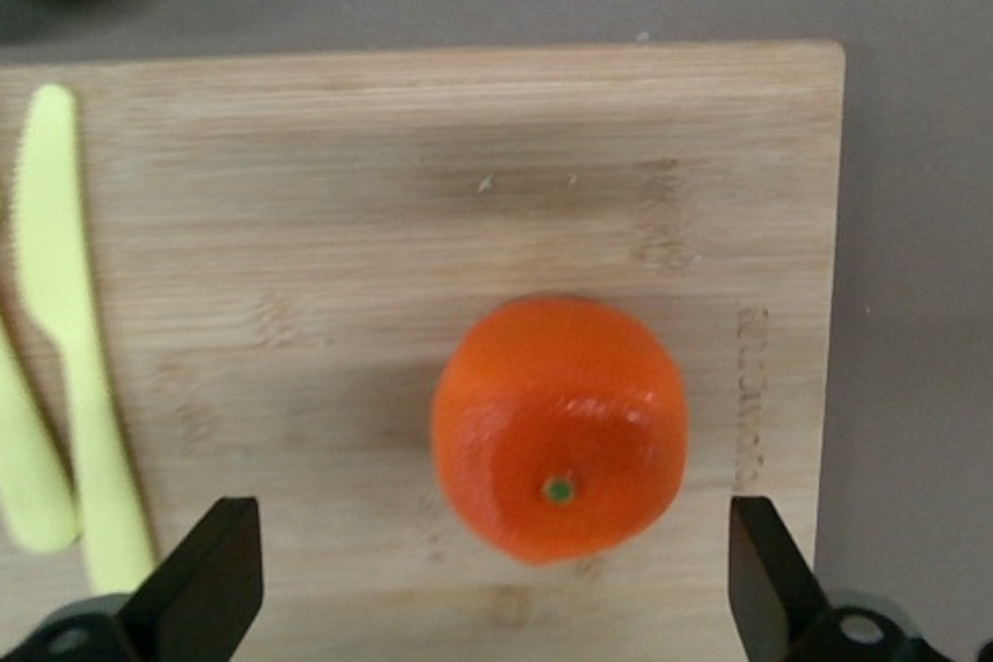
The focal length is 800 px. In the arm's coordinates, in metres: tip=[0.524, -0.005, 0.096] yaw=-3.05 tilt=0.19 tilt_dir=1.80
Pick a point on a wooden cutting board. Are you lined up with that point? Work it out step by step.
Wooden cutting board: pixel (310, 220)
Spot straight below the gripper: (502, 407)
Offset right in the picture ~ -0.060 m
Offset up in the picture ~ 0.038 m
Picture right, in the arm's axes = (cos(yaw), sin(yaw)) = (cos(-3.05), sin(-3.05)) = (-0.996, -0.091)
Picture up, in the arm's axes = (-sin(yaw), cos(yaw)) = (0.091, -0.996)
Move = offset right * picture right + offset up * picture up = -0.060 * (-0.996, -0.091) + 0.038 * (0.091, -0.996) = (0.063, -0.032) m
New position = tip + move = (0.524, -0.005) + (0.063, -0.032) = (0.587, -0.037) m
Distance to move = sqrt(0.063**2 + (-0.032)**2) = 0.071 m
Lined up (within 0.02 m)? 0.071 >= 0.02, so no
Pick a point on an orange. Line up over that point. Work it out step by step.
Orange: pixel (562, 400)
Spot straight below the gripper: (502, 407)
Offset right in the picture ~ 0.015 m
Offset up in the picture ~ 0.002 m
Picture right, in the arm's axes = (cos(yaw), sin(yaw)) = (cos(-3.05), sin(-3.05)) = (-0.996, -0.091)
Picture up, in the arm's axes = (-sin(yaw), cos(yaw)) = (0.091, -0.996)
Move = offset right * picture right + offset up * picture up = 0.015 * (-0.996, -0.091) + 0.002 * (0.091, -0.996) = (-0.015, -0.003) m
New position = tip + move = (0.524, -0.005) + (-0.015, -0.003) = (0.509, -0.008) m
Distance to move = sqrt((-0.015)**2 + (-0.003)**2) = 0.015 m
Lined up before the move (within 0.02 m)? 0.015 < 0.02, so yes
